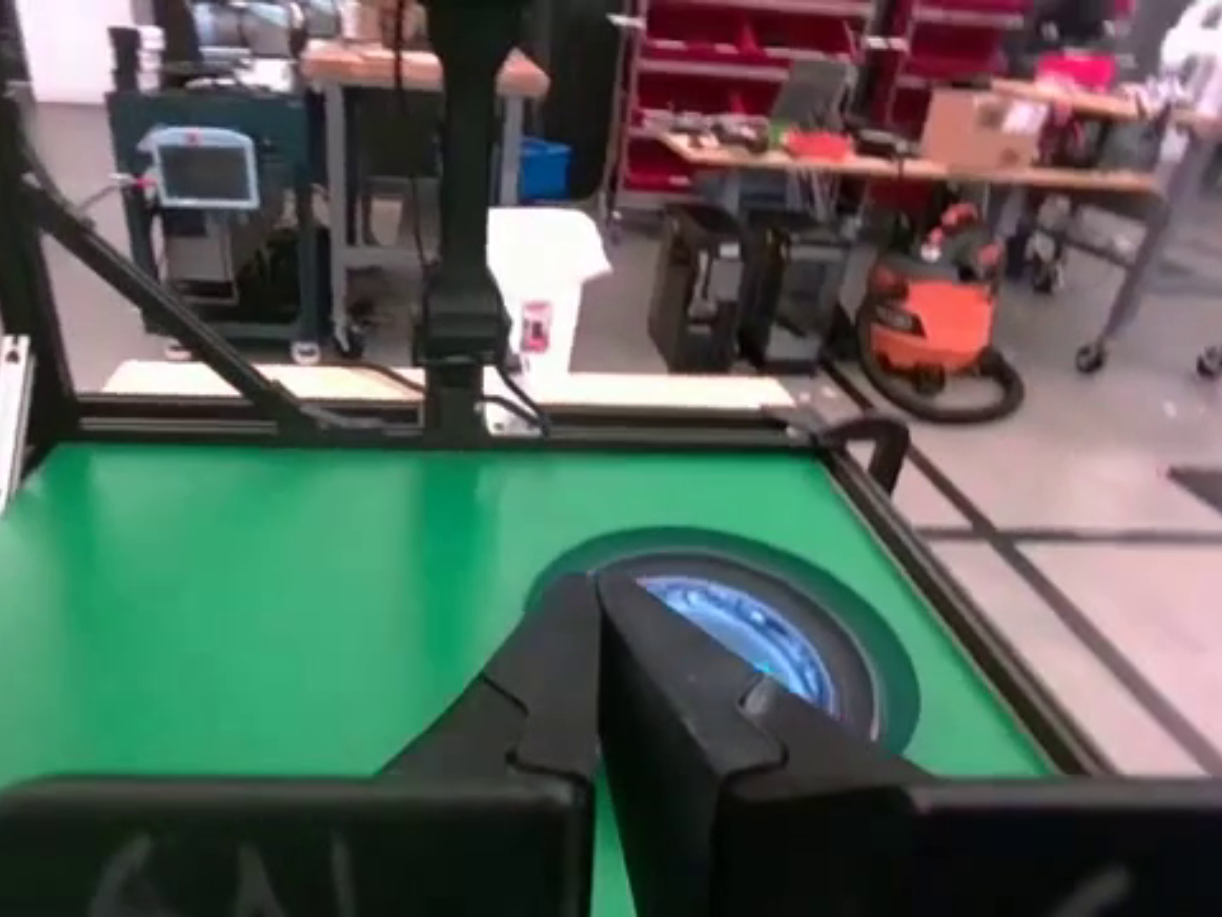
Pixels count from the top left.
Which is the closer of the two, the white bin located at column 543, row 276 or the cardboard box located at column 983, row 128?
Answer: The white bin
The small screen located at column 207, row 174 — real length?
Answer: 1.2 feet
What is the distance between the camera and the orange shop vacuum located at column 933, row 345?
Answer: 9.5 feet
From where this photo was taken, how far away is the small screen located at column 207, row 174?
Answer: 8.1 feet
